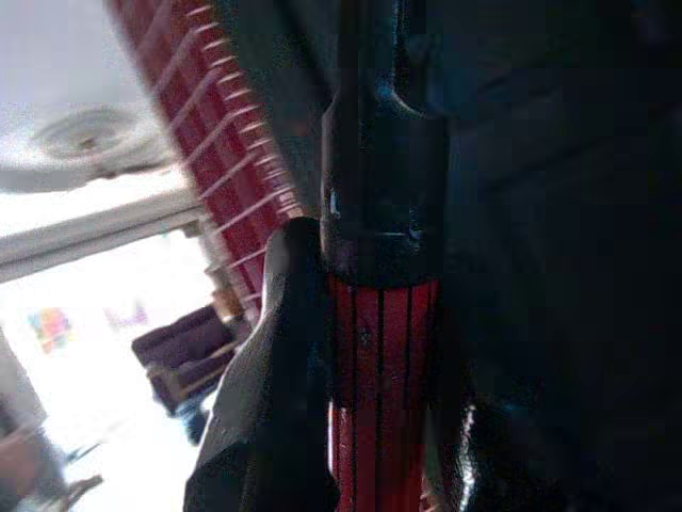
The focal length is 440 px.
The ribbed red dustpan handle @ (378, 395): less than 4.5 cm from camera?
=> no
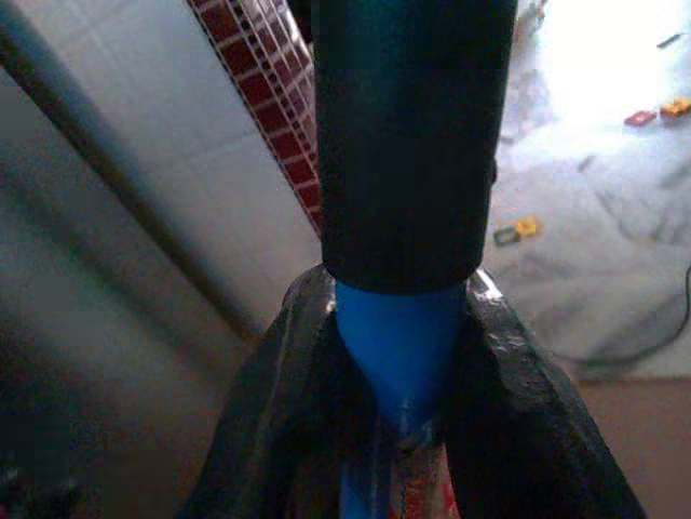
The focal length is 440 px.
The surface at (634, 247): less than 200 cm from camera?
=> yes
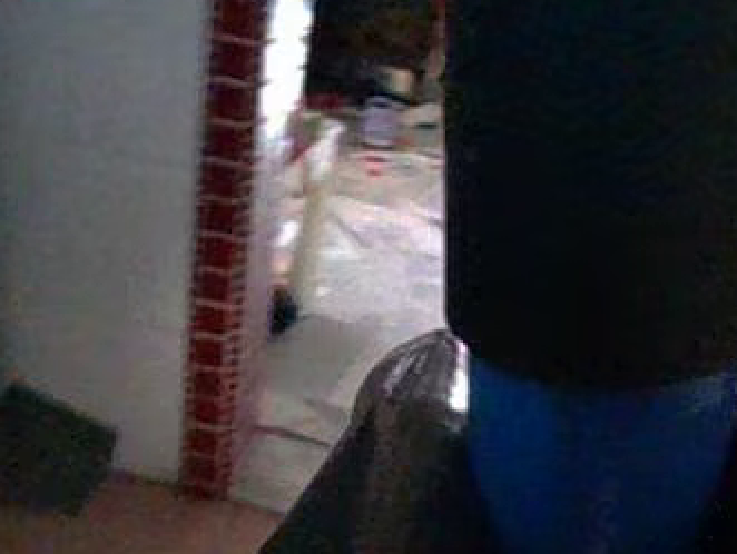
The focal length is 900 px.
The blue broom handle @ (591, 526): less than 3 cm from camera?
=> no
